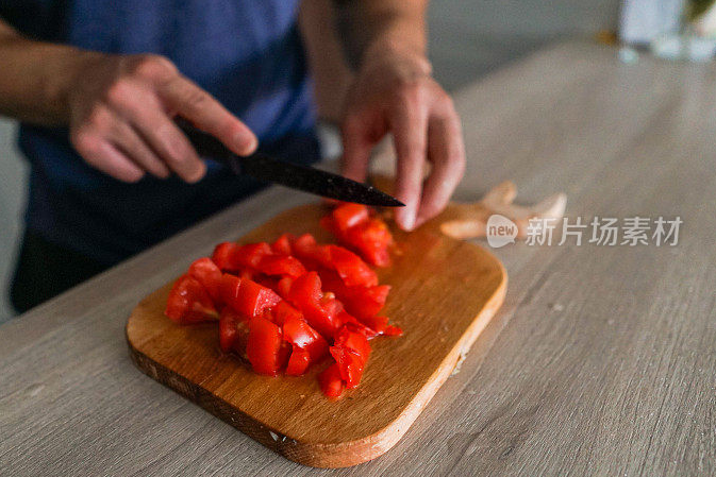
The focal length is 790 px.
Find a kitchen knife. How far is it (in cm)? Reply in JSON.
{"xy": [286, 172], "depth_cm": 51.6}
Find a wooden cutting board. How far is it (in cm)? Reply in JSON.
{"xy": [392, 371], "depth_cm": 42.5}
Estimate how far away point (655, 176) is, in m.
0.630
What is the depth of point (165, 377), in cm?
43.6
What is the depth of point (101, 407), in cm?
42.7
